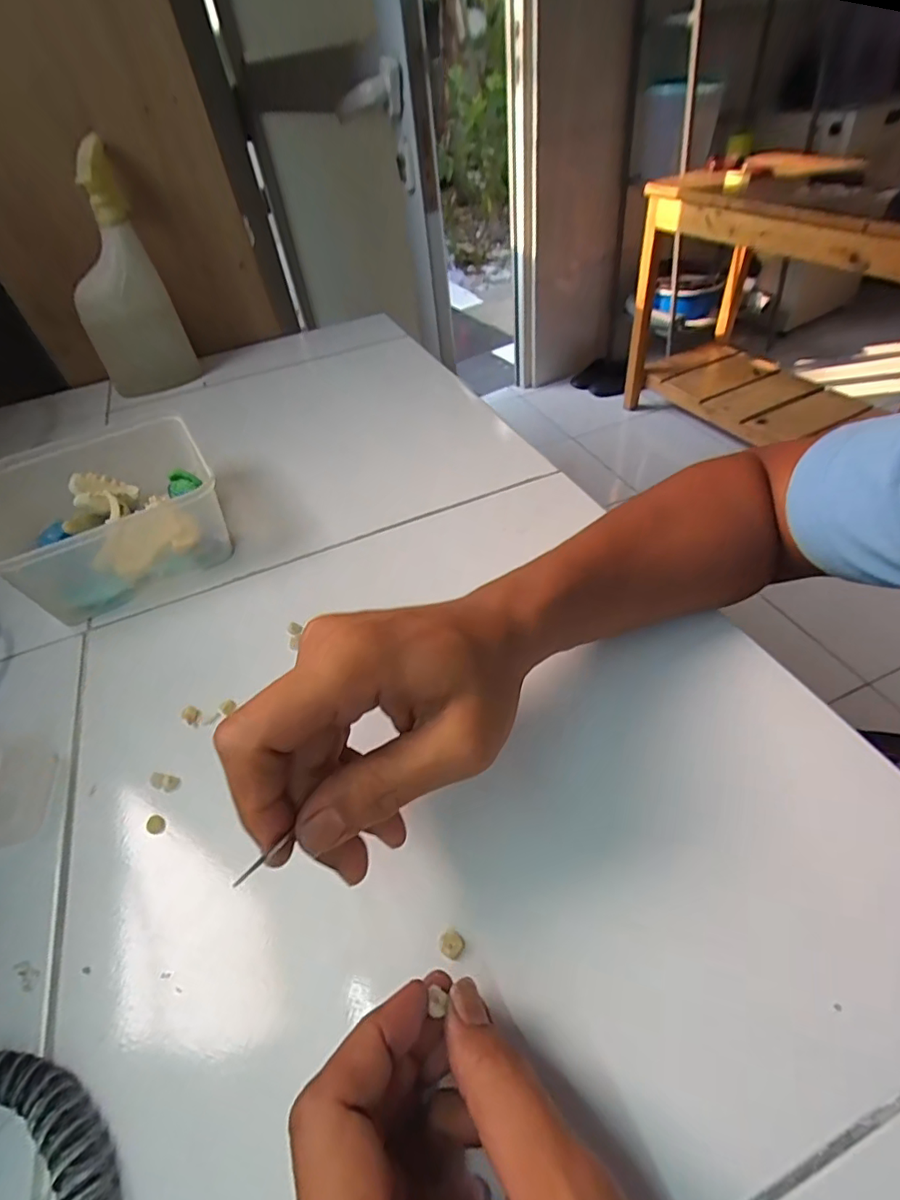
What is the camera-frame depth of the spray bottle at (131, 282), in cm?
61.5
